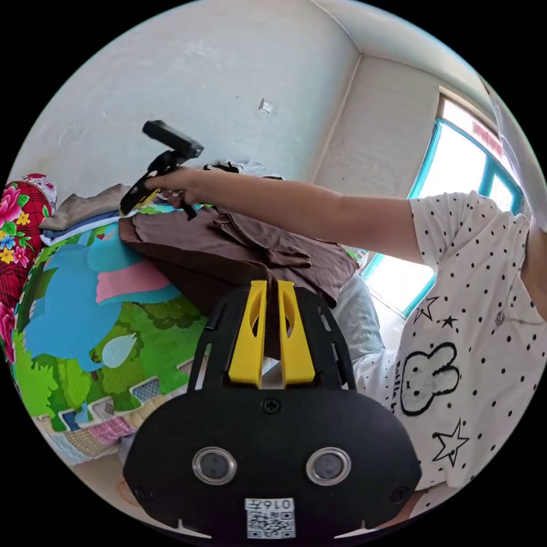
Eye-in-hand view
Input: What distance is the surface at (190, 318) from the camera at in centimetres?
Output: 27.1cm
Input: How far apart are the brown t-shirt at (239, 250) and the surface at (303, 419) in real space, point to point in centimetres?
Output: 49.8cm
Input: please estimate depth for the brown t-shirt at (239, 250)
Use centimetres.
Output: 50.4cm
Input: What is the depth value of the surface at (180, 402) in centimetres?
Output: 4.2cm
